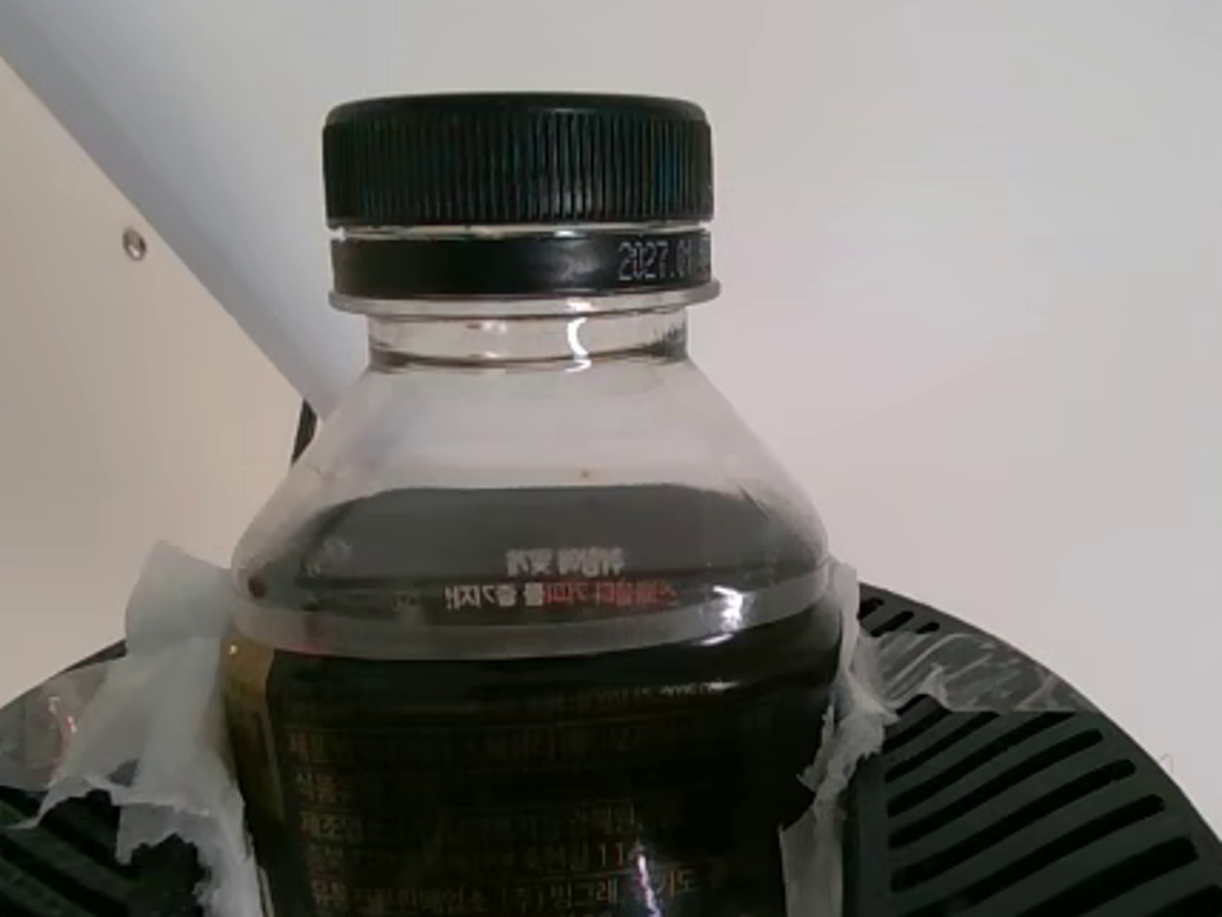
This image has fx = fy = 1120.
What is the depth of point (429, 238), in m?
0.095
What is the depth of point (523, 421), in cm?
10.0
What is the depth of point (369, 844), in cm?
9.2
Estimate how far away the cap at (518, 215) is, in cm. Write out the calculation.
Physical size ≈ 1.6 cm
Opposite edges: (516, 96), (521, 296)
Size in pixels = √((521 − 516)² + (296 − 96)²) = 200 px
Depth = focal length × physical size / size in pixels = 1120 × 1.6 / 200 = 9.0 cm
